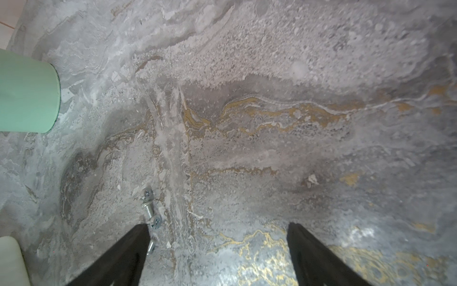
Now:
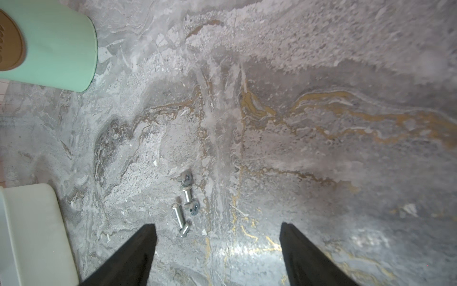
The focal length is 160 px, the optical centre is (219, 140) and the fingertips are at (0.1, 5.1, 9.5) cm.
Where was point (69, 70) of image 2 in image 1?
[31, 113]
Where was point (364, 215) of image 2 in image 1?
[285, 192]
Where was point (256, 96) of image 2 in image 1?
[194, 111]
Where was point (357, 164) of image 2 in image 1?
[272, 151]
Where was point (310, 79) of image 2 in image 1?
[229, 92]
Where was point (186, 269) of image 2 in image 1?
out of view
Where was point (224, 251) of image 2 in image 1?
[188, 259]
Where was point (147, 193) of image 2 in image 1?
[114, 219]
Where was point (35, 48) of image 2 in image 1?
out of view
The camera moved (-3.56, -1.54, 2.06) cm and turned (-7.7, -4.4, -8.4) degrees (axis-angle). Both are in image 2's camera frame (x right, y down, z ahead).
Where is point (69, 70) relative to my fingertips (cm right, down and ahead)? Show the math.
In image 1: (31, 113)
Lens distortion: small
Without the rotation = (31, 113) rotated by (7.7, 4.4, 8.4) degrees = (58, 68)
Disparity in x = 58 - 69 = -11 px
Pixels from centre = 58 - 219 = -161 px
Depth = (focal length · move right - pixels from centre · move ahead) / disparity = (160 · (-3.56) - (-161) · 2.06) / (-11) = (-569.6 - (-331.66)) / (-11) = -237.94 / (-11) = 21.6 cm
Right of the camera ≈ -20.3 cm
Down from the camera ≈ -8.9 cm
From the fingertips = (right, down, depth) - fingertips = (-20.3, -8.9, 21.6) - (0.1, 5.1, 9.5) = (-20.4, -14.0, 12.1) cm
Would closing now pinch that exact spot? no
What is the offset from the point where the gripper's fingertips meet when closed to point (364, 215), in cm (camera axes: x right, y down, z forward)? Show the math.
In image 1: (285, 192)
Lens distortion: small
Without the rotation = (285, 192) rotated by (7.7, 4.4, 8.4) degrees = (290, 180)
Disparity in x = 290 - 364 = -74 px
Pixels from centre = 290 - 219 = 71 px
Depth = (focal length · move right - pixels from centre · move ahead) / disparity = (160 · (-3.56) - 71 · 2.06) / (-74) = (-569.6 - 146.26) / (-74) = -715.86 / (-74) = 9.7 cm
Right of the camera ≈ 8.9 cm
Down from the camera ≈ 4.2 cm
From the fingertips = (right, down, depth) - fingertips = (8.9, 4.2, 9.7) - (0.1, 5.1, 9.5) = (8.8, -0.9, 0.2) cm
Would closing now pinch that exact spot? no
